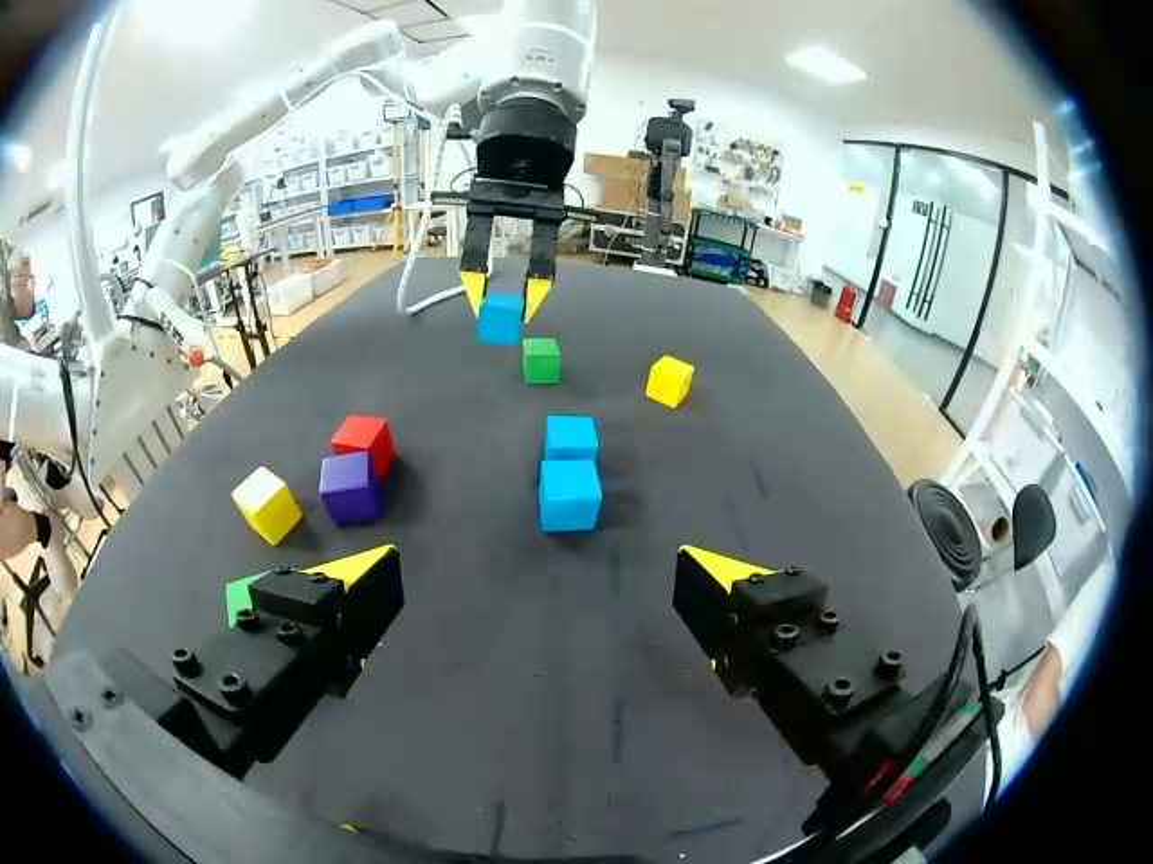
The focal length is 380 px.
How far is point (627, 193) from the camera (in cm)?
333.2
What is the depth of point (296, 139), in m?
3.043
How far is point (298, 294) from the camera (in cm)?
243.0
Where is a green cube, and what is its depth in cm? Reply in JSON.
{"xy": [543, 360], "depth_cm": 32.2}
